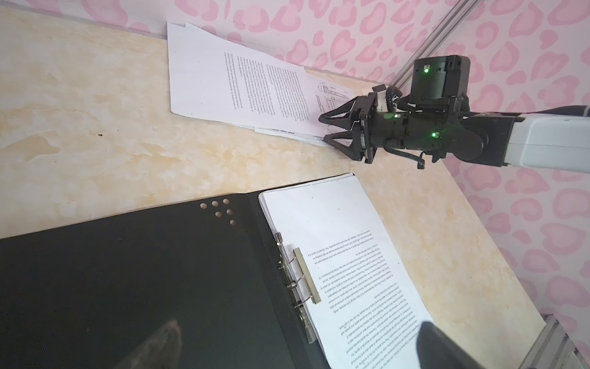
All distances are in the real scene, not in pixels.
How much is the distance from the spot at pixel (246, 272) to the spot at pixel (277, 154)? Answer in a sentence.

It comes to 19.9 cm.

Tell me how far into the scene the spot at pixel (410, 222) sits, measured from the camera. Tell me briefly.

About 49.8 cm from the camera.

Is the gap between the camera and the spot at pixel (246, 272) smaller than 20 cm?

No

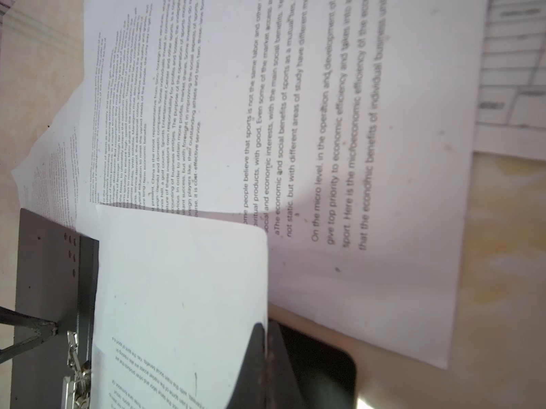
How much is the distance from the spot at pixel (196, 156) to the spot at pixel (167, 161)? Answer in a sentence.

It comes to 2.9 cm.

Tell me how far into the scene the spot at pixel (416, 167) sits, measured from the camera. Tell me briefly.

About 8.3 cm from the camera.

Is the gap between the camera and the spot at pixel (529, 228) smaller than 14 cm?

Yes

